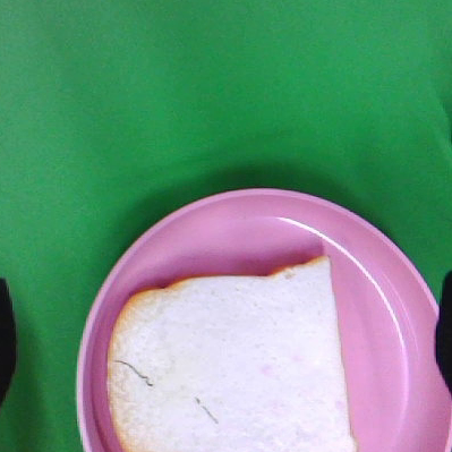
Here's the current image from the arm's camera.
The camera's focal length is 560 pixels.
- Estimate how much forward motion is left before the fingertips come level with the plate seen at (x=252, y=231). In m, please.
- Around 0.20 meters to go.
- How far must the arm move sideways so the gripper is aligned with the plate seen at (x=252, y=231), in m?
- Maybe 0.02 meters right.
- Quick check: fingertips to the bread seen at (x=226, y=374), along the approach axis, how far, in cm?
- Roughly 15 centimeters ahead of the tips.
